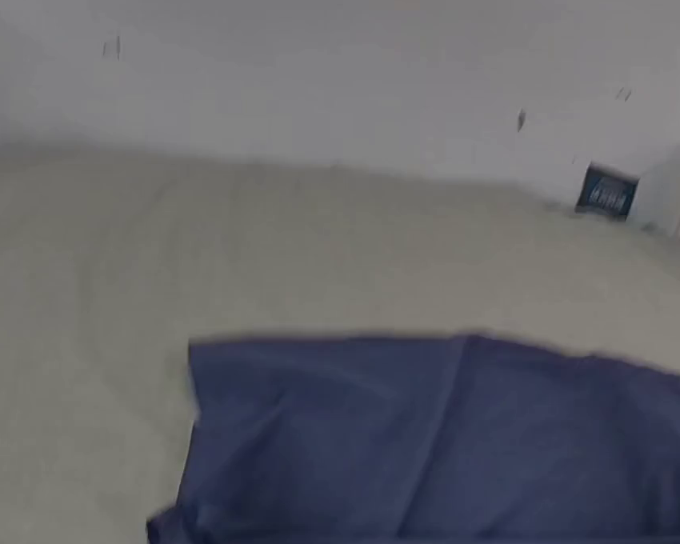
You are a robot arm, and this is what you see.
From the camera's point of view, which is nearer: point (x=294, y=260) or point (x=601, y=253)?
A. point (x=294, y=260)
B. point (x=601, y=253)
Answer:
A
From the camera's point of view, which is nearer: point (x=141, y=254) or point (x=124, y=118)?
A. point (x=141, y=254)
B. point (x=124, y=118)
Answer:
A
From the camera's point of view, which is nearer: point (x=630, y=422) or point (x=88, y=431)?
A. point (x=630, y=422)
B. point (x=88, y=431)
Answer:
B
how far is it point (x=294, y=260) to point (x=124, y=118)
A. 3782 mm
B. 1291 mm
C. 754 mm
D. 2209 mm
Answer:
C
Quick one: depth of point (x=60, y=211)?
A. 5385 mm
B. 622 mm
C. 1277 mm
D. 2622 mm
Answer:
B
